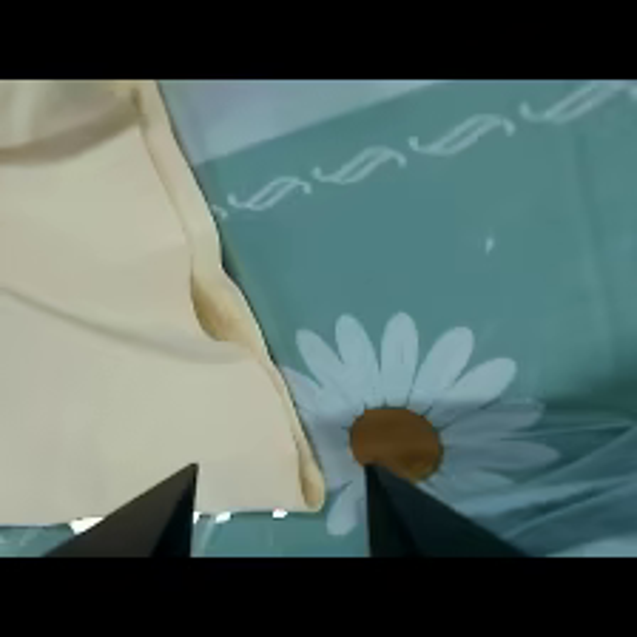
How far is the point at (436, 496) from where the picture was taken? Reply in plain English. It's about 27.5 centimetres away.
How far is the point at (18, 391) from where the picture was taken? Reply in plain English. Maybe 33.4 centimetres.
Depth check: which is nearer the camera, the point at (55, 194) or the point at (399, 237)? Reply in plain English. Looks like the point at (399, 237).
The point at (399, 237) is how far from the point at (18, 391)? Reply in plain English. About 21.2 centimetres, straight-line.
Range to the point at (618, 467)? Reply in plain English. Maybe 23.0 centimetres.
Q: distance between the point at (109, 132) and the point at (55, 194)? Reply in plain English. About 4.0 centimetres.
